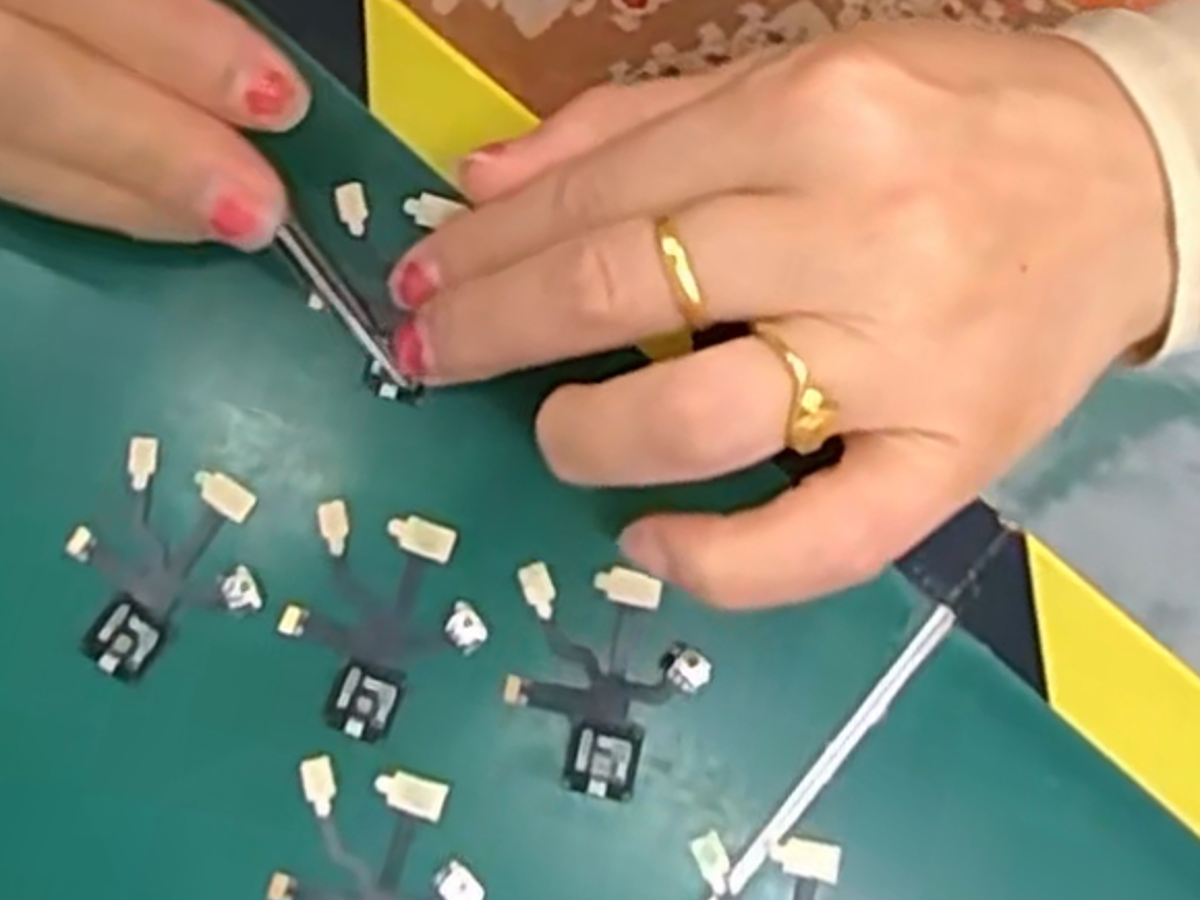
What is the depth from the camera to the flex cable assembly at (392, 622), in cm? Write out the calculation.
Edges: (343, 502), (343, 735)
Physical span parallel to the image plane ≈ 3.8 cm
Span in the image = 735 − 502 = 233 px
Focal length ≈ 1400 px
Depth = focal length × physical span / span in the image = 1400 × 3.8 / 233 = 22.8 cm
